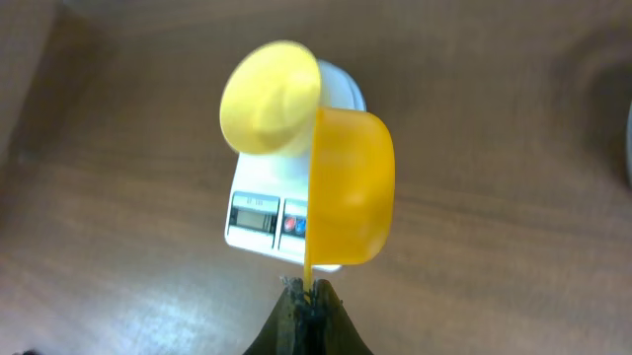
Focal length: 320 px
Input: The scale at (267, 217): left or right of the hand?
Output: left
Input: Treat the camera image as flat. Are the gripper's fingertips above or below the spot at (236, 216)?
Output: below
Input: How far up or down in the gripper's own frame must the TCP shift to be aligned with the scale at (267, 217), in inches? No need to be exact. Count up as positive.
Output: -5
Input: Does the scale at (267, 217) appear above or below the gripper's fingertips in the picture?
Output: above
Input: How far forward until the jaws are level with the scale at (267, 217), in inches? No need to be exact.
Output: 9
